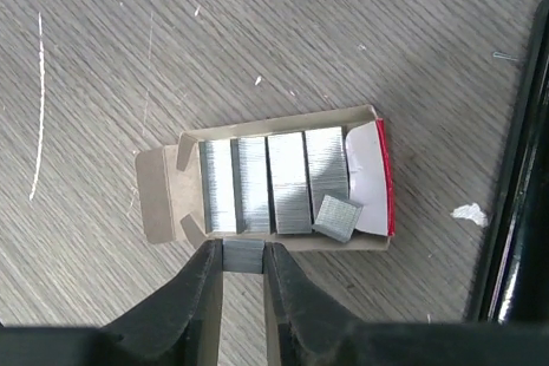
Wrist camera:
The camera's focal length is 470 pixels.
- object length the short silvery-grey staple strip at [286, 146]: 34 millimetres
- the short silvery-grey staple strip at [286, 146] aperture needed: 12 millimetres
